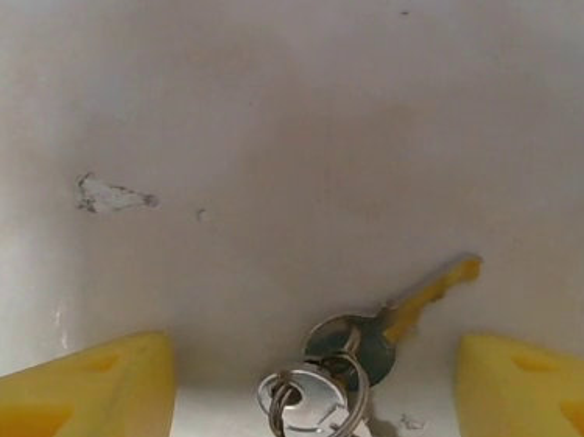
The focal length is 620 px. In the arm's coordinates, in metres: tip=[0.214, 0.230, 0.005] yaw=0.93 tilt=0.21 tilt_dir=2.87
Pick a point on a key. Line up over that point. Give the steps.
Key: pixel (371, 338)
Spot straight below the gripper: (315, 362)
Gap right in the image ≈ 0.008 m
Gap up in the image ≈ 0.005 m
Image right, in the arm's axes = (cos(yaw), sin(yaw)) = (cos(0.93), sin(0.93)) = (0.598, 0.802)
Image up, in the arm's axes = (-sin(yaw), cos(yaw)) = (-0.802, 0.598)
Move = gap right · image right + gap up · image up = 0.008 · (0.598, 0.802) + 0.005 · (-0.802, 0.598) = (0.001, 0.009) m
New position = tip + move = (0.214, 0.230) + (0.001, 0.009) = (0.215, 0.239) m
Distance to move = √(0.001² + 0.009²) = 0.009 m
Already lined up (within 0.02 m)? 0.009 < 0.02, so yes
